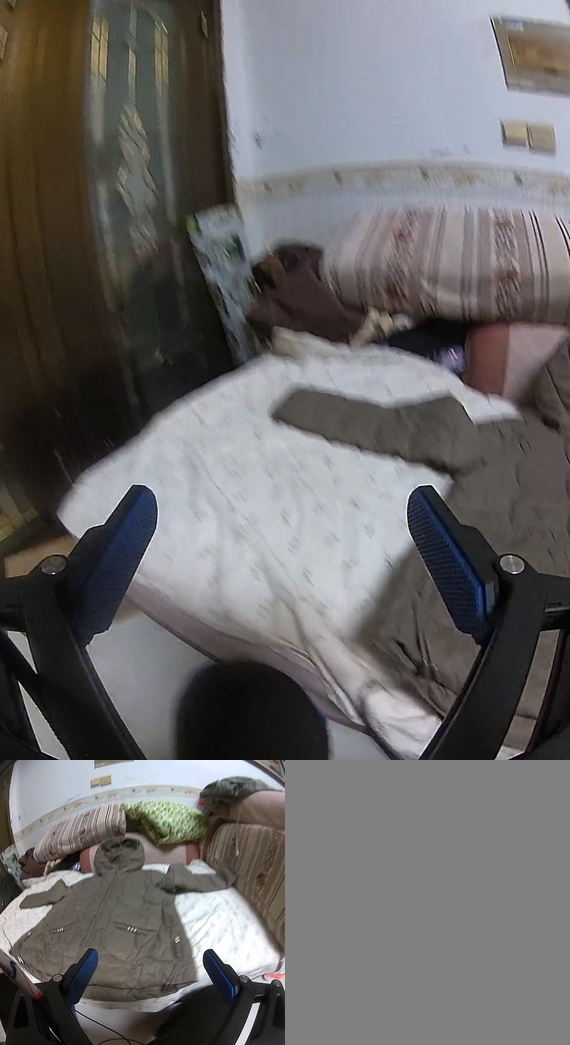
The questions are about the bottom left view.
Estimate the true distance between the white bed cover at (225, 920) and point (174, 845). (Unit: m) Looks like 0.615 m.
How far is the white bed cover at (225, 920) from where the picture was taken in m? Approximately 0.362 m.
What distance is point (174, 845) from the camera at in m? Looks like 0.804 m.
